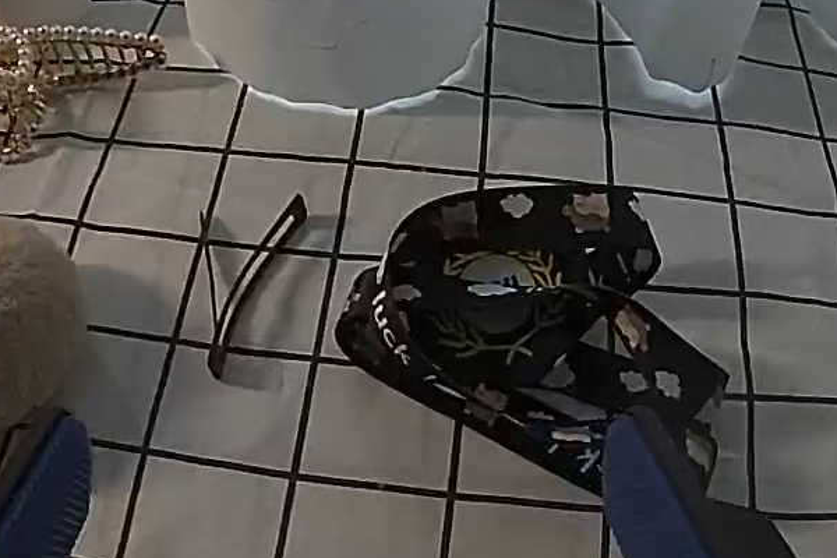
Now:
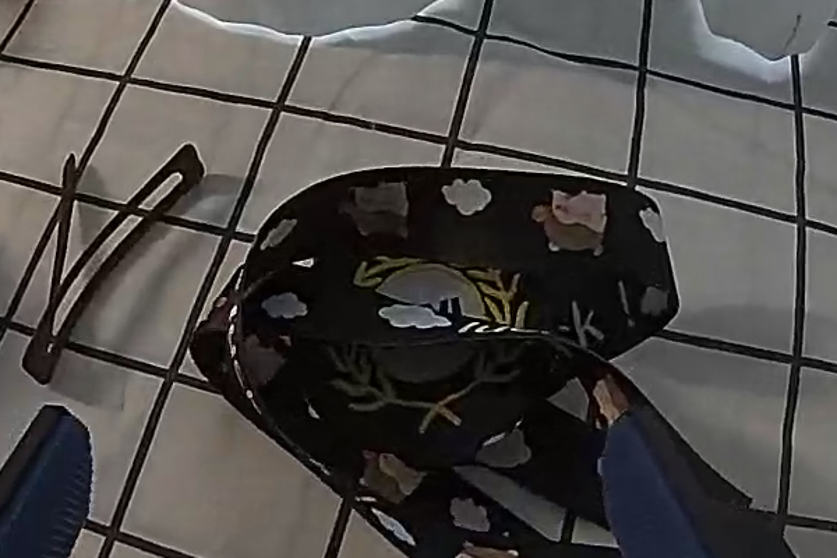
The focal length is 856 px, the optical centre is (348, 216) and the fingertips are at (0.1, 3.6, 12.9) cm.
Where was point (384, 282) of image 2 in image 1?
[464, 271]
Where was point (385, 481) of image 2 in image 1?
[482, 405]
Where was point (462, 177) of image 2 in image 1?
[512, 193]
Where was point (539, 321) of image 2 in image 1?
[571, 282]
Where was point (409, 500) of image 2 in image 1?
[505, 412]
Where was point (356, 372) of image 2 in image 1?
[456, 332]
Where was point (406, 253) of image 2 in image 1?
[477, 249]
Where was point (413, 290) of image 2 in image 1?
[484, 274]
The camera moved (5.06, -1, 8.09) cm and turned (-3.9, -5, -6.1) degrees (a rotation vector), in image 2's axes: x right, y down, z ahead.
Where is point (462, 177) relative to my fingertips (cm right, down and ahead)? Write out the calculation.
Same point in image 1: (512, 193)
Lens distortion: small
Corrected for the turn = (512, 193) rotated by (3.9, 5, 6.1) degrees = (596, 156)
Shift in x = 596 - 462 = 134 px
Pixels from centre = 596 - 348 = 248 px
Depth = (focal length · move right - pixels from centre · move ahead) / shift = (856 · 5.06 - 248 · 8.09) / 134 = (4331.36 - 2006.32) / 134 = 2325.04 / 134 = 17.4 cm
Right of the camera = (x - centre x) · depth / focal length = (462 - 348) · 17.4 / 856 = 2.3 cm
Down from the camera = (y - centre y) · depth / focal length = (177 - 216) · 17.4 / 856 = -0.8 cm
From the fingertips = (right, down, depth) - fingertips = (2.3, -0.8, 17.4) - (0.1, 3.6, 12.9) = (2.2, -4.4, 4.5) cm
Between the fingers? no
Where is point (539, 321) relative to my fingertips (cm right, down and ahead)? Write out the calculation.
Same point in image 1: (571, 282)
Lens distortion: small
Corrected for the turn = (571, 282) rotated by (3.9, 5, 6.1) degrees = (646, 253)
Shift in x = 646 - 539 = 107 px
Pixels from centre = 646 - 348 = 298 px
Depth = (focal length · move right - pixels from centre · move ahead) / shift = (856 · 5.06 - 298 · 8.09) / 107 = (4331.36 - 2410.82) / 107 = 1920.54 / 107 = 17.9 cm
Right of the camera = (x - centre x) · depth / focal length = (539 - 348) · 17.9 / 856 = 4.0 cm
Down from the camera = (y - centre y) · depth / focal length = (321 - 216) · 17.9 / 856 = 2.2 cm
From the fingertips = (right, down, depth) - fingertips = (4.0, 2.2, 17.9) - (0.1, 3.6, 12.9) = (3.9, -1.4, 5.0) cm
Between the fingers? no
